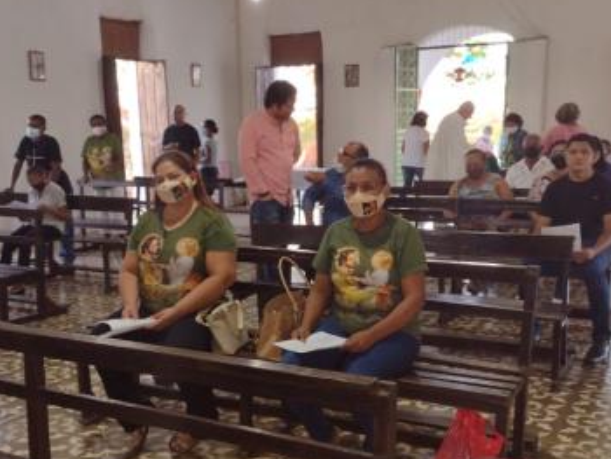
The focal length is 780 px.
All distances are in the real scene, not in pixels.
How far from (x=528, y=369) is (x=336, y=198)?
2.38 metres

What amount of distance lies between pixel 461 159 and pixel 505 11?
3.45 m

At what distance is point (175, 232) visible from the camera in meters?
3.35

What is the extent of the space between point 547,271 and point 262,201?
79.5 inches

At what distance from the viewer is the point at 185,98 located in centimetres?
1233

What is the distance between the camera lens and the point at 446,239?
435 cm

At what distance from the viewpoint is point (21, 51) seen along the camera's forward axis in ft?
30.6

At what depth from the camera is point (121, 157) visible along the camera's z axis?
930 cm

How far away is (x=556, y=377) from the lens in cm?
425

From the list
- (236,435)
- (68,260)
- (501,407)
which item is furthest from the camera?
(68,260)

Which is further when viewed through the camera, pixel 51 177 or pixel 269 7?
pixel 269 7

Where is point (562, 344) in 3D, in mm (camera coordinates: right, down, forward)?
(1452, 653, 4411)

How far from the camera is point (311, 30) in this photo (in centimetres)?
1317

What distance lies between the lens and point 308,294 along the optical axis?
345 cm

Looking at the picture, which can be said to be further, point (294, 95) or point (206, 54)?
point (206, 54)

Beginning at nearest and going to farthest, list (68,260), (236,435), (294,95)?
1. (236,435)
2. (294,95)
3. (68,260)

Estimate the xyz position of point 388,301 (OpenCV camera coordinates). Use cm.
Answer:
(32, 28, 304)

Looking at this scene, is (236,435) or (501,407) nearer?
(236,435)

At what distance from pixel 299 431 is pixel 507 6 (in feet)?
32.2

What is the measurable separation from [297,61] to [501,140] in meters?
3.73

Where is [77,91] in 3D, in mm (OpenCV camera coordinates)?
(-2961, -1783, 10200)

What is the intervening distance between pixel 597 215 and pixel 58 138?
7.26m

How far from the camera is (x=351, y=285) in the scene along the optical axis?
3079 millimetres
